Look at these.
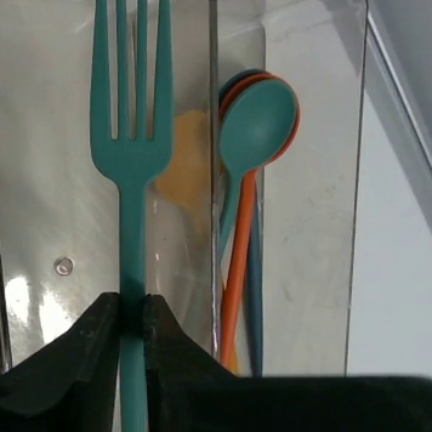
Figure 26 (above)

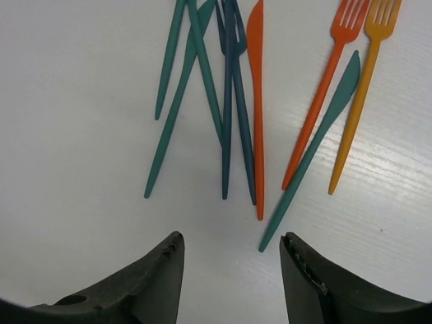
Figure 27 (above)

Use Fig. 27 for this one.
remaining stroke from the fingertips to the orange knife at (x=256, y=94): 0.162 meters
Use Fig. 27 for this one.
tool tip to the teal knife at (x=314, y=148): 0.155 meters
